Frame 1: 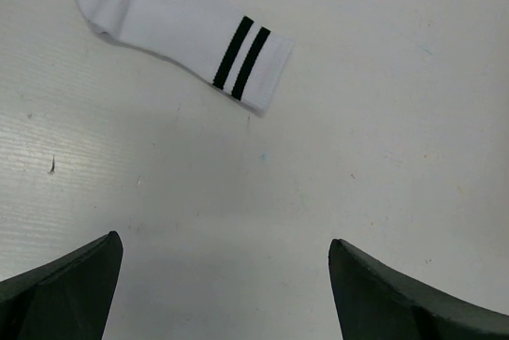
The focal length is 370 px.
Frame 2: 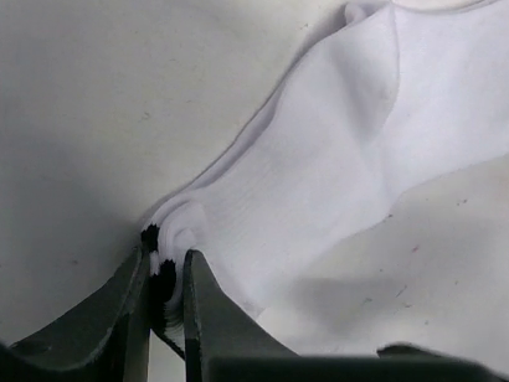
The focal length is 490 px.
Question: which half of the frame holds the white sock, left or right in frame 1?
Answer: left

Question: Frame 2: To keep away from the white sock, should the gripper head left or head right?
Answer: left

